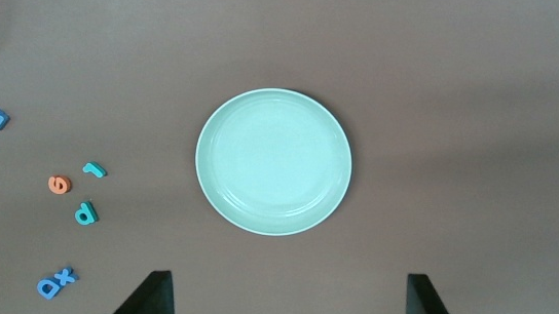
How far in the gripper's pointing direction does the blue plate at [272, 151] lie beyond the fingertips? 36.5cm
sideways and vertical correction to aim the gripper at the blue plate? left: 4.8cm, then up: 0.0cm
